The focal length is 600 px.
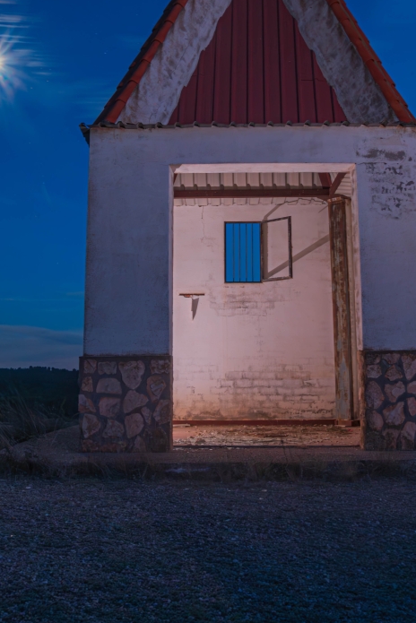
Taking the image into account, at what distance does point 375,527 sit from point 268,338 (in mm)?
8497

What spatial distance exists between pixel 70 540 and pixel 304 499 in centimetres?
226

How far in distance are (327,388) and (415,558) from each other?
914 centimetres

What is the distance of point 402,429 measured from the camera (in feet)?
24.3

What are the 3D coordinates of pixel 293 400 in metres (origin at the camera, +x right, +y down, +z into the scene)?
(1.82, 1.86, 13.05)

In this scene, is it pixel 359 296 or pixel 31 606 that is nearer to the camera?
pixel 31 606

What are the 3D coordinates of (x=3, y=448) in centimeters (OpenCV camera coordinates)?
(-261, 173, 783)

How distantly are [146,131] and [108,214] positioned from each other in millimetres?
1222

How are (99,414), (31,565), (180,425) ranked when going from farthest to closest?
(180,425), (99,414), (31,565)

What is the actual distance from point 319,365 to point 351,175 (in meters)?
5.90

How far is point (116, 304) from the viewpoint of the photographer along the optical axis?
7.51 meters

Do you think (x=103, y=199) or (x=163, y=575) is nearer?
(x=163, y=575)

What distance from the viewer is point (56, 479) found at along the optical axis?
21.6 ft

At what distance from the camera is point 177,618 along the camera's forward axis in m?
3.06

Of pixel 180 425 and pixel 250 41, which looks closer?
pixel 250 41

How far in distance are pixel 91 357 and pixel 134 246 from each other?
4.80 ft

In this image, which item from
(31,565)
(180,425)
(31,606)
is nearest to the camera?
(31,606)

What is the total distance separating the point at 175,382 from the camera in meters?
13.2

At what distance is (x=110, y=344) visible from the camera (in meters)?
7.49

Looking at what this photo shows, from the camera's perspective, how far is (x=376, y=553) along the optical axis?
13.5ft

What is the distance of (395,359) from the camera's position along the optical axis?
7.44 m

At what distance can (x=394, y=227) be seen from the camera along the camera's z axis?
298 inches

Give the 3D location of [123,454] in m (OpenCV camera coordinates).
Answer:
(-0.99, 1.65, 7.18)
